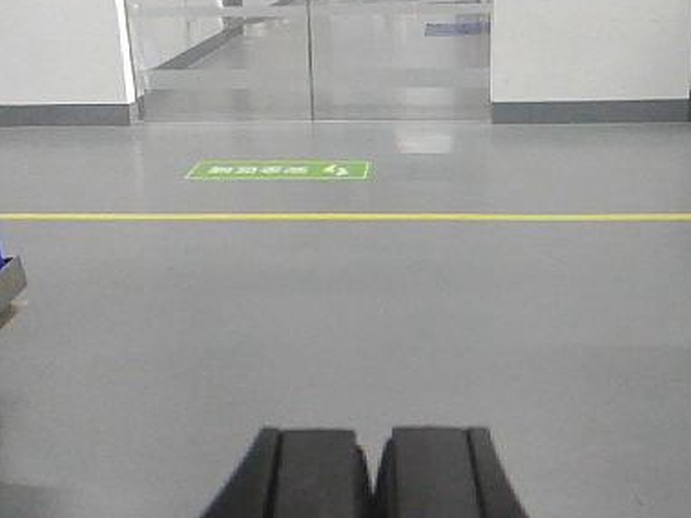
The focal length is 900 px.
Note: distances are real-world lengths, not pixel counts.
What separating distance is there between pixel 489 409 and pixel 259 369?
557 millimetres

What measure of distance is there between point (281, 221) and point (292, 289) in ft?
2.051

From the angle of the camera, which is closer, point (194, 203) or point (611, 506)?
point (611, 506)

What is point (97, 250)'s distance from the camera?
9.659 feet

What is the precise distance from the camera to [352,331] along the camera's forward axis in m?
2.334

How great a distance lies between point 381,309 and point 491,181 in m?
1.307

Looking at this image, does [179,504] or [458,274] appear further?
[458,274]

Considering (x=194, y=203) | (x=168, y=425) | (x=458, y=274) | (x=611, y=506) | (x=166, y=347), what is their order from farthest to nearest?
(x=194, y=203) → (x=458, y=274) → (x=166, y=347) → (x=168, y=425) → (x=611, y=506)

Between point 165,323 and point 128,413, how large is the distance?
0.456 metres

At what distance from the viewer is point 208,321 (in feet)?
7.902

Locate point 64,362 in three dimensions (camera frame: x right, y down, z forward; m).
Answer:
(-0.681, 0.250, 2.212)

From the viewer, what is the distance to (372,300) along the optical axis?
98.78 inches

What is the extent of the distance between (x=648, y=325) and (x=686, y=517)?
0.787 metres

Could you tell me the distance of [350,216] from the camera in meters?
3.200

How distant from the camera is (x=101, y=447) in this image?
1855 millimetres

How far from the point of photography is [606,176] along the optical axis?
11.811ft

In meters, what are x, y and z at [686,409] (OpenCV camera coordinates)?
(0.726, 0.320, 1.927)

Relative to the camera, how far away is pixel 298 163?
12.805 ft

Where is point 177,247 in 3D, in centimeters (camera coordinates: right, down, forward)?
(-55.0, -4.0, 296.1)

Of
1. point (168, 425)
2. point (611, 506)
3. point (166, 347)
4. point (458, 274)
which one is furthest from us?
point (458, 274)

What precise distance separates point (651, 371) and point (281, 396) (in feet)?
2.804

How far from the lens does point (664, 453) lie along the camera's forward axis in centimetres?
178.1

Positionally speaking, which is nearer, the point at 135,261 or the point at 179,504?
the point at 179,504
